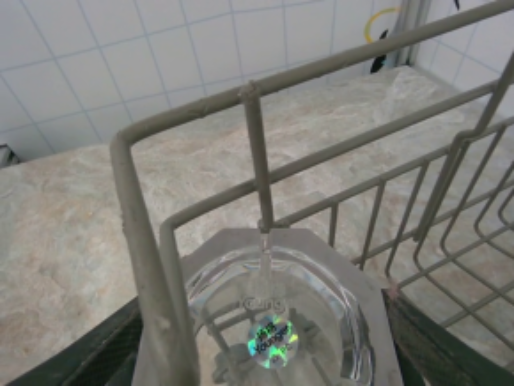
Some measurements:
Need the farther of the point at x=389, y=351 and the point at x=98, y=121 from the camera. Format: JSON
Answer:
{"answer": "point at x=98, y=121"}
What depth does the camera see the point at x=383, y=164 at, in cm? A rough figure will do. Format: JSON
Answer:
{"answer_cm": 40}
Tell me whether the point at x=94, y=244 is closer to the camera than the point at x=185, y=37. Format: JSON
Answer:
{"answer": true}
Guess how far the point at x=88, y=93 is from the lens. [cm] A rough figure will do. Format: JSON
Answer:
{"answer_cm": 50}
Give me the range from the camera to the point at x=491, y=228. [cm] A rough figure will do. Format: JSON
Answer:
{"answer_cm": 32}
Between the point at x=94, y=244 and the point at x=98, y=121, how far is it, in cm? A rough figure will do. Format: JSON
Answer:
{"answer_cm": 27}
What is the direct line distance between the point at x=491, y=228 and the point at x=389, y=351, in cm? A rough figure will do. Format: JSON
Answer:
{"answer_cm": 33}
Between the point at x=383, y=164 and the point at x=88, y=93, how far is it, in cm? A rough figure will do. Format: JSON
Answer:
{"answer_cm": 46}
